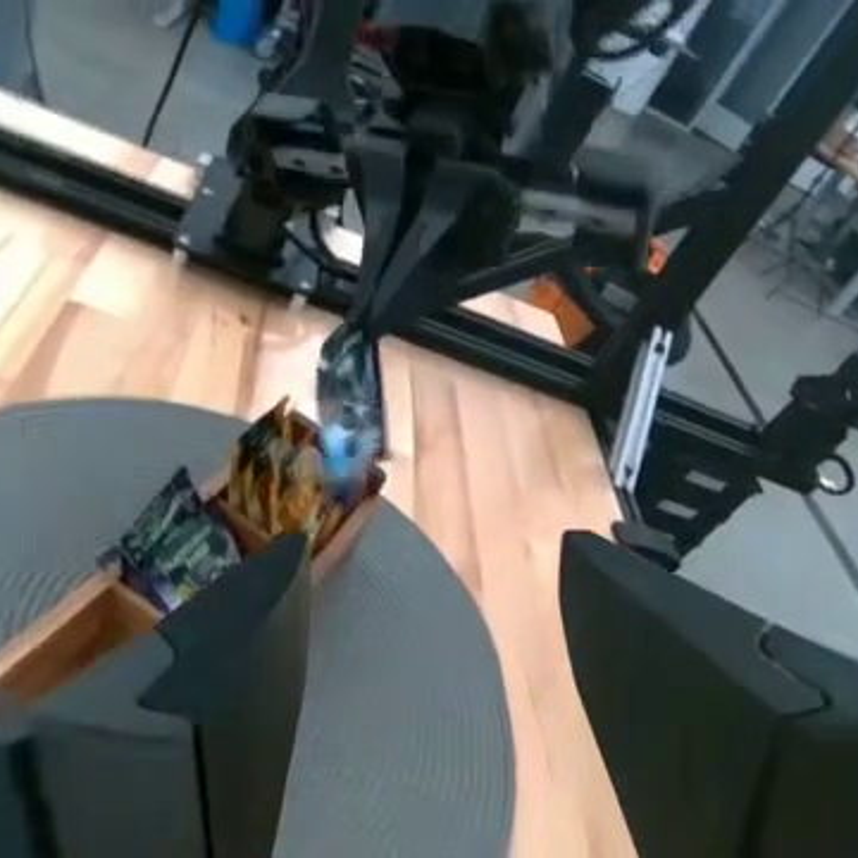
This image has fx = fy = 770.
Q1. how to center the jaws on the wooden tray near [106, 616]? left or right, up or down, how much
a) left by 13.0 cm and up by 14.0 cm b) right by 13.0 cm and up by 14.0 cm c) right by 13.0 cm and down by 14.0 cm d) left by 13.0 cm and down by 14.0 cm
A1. d

